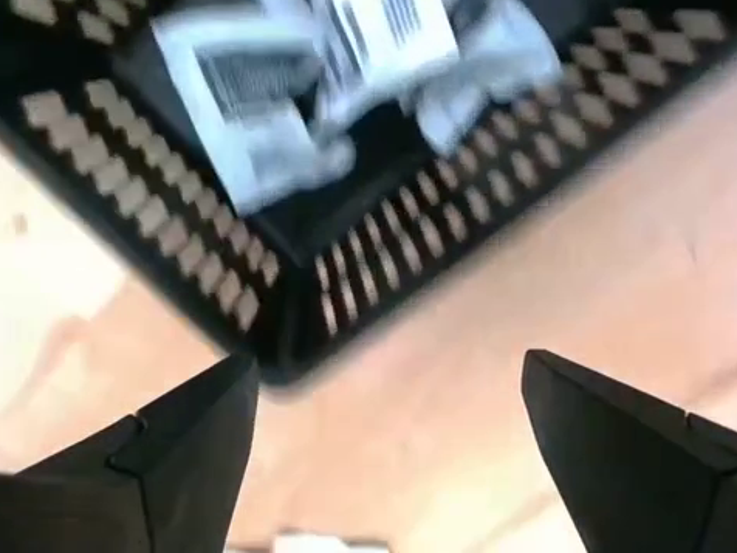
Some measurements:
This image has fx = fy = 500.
Q: lateral offset of the black bin located at (305, 290) from the end effector's fingertips. [cm] Answer in a sentence.
Answer:
It's 2.1cm to the left.
Quick check: fingertips to the black bin located at (305, 290), along the approach axis, how far (cm)? Answer in a sentence.
Answer:
The black bin located at (305, 290) is 4.5cm ahead.
